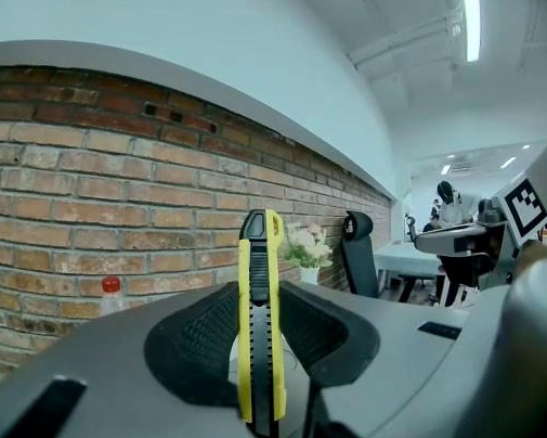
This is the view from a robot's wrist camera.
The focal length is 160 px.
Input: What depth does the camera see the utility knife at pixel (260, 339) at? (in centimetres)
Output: 9.7 cm
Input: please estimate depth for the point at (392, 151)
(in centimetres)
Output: 218.3 cm
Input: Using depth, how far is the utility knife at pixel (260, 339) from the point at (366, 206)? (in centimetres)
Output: 154.2 cm
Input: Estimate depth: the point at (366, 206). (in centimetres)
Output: 137.8 cm
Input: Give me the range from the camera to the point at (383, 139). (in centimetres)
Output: 166.7 cm
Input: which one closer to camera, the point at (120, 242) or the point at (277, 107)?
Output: The point at (120, 242)
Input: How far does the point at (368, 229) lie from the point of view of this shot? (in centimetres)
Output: 97.9 cm
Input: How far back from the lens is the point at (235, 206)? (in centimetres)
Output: 49.4 cm
